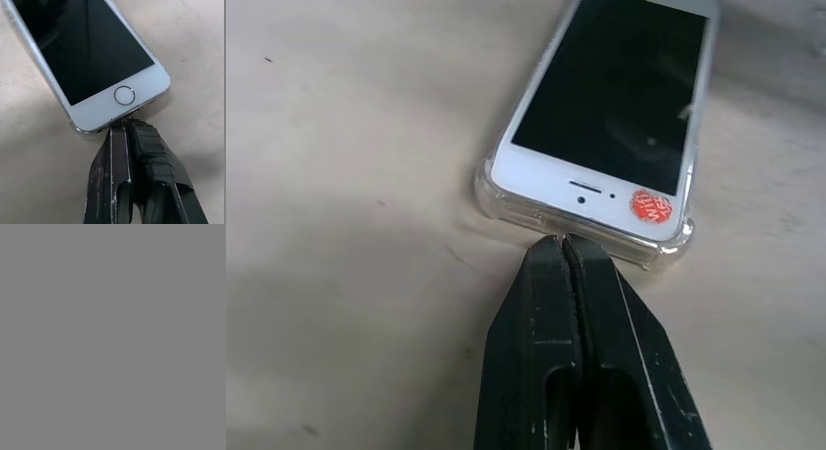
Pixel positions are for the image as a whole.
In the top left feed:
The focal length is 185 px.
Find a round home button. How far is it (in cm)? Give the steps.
Position in the image: (125, 95)
Edge pixels: (114, 95), (135, 95)
Apparent span = 135 - 114 = 21 px
Real span ~ 1.1 cm
Distance from the camera = focal length * real span / apparent span = 185 * 1.1 / 21 = 9.7 cm
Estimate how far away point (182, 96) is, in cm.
11.0
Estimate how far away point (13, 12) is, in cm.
10.4
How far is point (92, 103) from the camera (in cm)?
9.0
